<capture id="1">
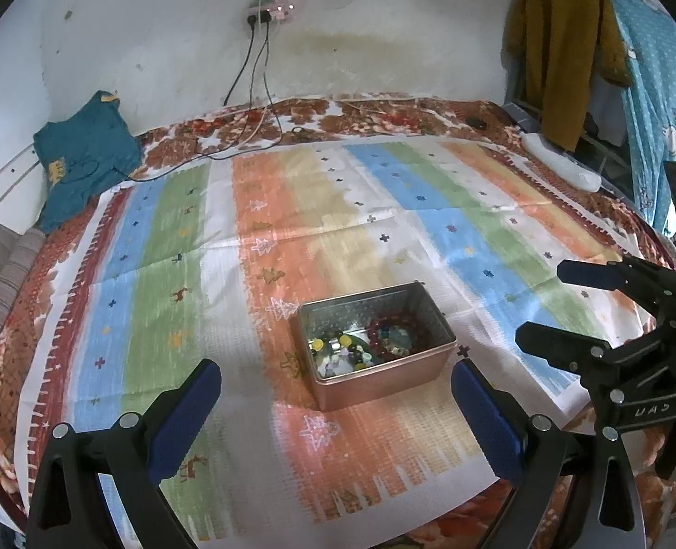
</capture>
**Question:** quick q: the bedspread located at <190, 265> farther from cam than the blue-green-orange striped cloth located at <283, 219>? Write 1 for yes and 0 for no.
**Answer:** 0

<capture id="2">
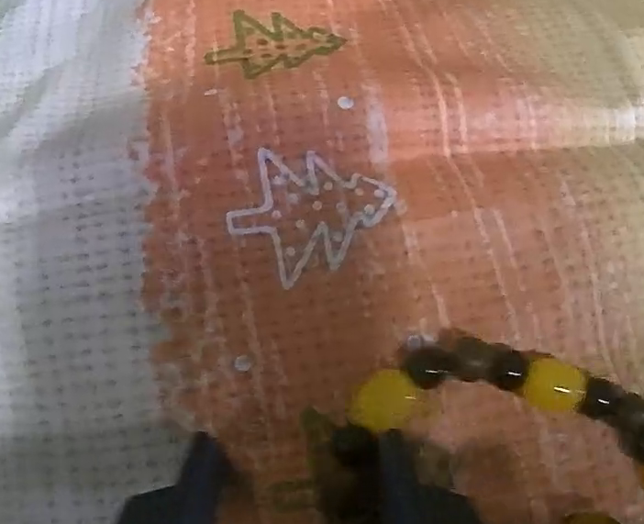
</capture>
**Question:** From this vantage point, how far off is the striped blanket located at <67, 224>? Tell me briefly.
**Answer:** Looks like 13.5 centimetres.

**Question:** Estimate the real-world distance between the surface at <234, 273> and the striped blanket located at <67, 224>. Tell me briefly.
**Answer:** Around 4.7 centimetres, point to point.

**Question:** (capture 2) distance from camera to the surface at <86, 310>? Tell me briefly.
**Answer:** Roughly 12.6 centimetres.

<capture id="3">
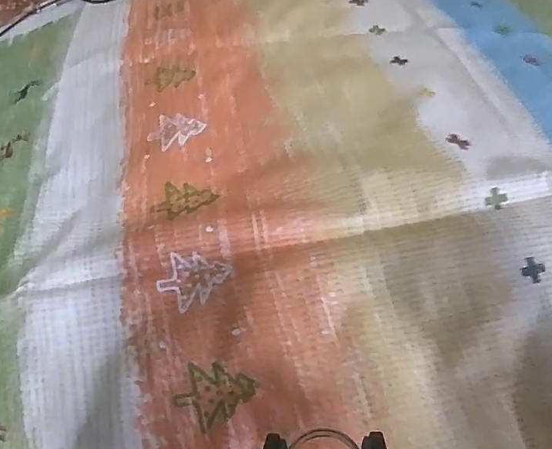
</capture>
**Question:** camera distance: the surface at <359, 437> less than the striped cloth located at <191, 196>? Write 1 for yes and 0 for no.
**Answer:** 1

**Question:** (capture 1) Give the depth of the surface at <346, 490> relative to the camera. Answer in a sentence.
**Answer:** It's 20.1 centimetres away.

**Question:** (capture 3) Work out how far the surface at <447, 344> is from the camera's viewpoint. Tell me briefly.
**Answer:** Maybe 23.0 centimetres.

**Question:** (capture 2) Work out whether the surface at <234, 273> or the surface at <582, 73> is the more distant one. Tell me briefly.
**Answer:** The surface at <582, 73>, by depth.

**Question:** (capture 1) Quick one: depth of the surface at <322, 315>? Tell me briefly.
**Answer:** Roughly 30.5 centimetres.

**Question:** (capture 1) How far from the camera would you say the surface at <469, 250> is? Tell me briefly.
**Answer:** 46.3 centimetres, roughly.

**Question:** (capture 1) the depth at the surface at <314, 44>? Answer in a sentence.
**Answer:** The depth is 82.4 centimetres.

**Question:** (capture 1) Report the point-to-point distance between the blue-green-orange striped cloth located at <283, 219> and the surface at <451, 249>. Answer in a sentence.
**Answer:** That's roughly 30.1 centimetres.

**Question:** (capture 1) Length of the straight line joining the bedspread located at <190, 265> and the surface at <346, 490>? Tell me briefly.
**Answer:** Approximately 37.7 centimetres.

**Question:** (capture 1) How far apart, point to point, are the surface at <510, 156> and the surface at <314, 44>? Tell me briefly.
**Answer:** About 84.9 centimetres.

